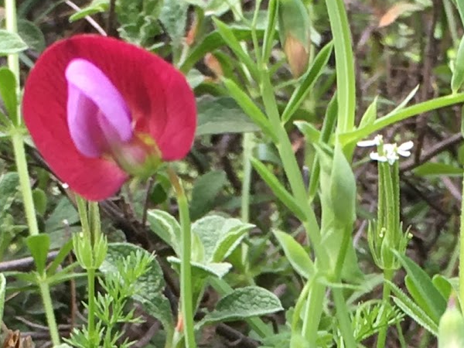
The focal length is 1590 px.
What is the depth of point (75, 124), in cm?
21.1
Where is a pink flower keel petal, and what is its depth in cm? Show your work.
Location: (94, 110)
Endpoints: (79, 59), (107, 150)
Apparent size = sqrt((107 - 79)^2 + (150 - 59)^2) = 95 px
Actual size: about 1.3 cm
Distance = focal length * actual size / apparent size = 1590 * 1.3 / 95 = 21.8 cm
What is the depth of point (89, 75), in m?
0.208
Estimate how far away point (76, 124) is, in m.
0.211
